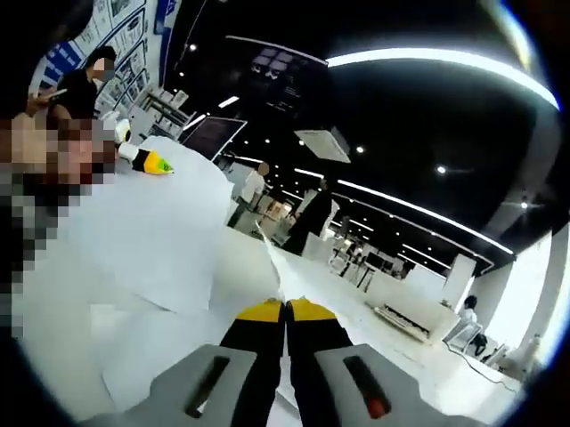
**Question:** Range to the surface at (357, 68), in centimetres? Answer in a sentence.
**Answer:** The depth of the surface at (357, 68) is 163.8 cm.

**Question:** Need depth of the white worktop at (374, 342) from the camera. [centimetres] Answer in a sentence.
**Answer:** Measured from the camera, the white worktop at (374, 342) is 29.6 cm away.

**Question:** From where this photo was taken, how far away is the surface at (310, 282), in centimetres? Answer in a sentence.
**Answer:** The depth of the surface at (310, 282) is 55.9 cm.

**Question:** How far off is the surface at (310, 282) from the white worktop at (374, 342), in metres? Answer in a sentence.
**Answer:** Going straight from the white worktop at (374, 342) to the surface at (310, 282) covers 0.292 m.

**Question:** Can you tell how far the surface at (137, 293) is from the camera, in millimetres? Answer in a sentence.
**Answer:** Along the camera's viewing axis, the surface at (137, 293) is 124 mm out.

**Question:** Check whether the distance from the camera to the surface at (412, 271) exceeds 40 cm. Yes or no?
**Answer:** Yes

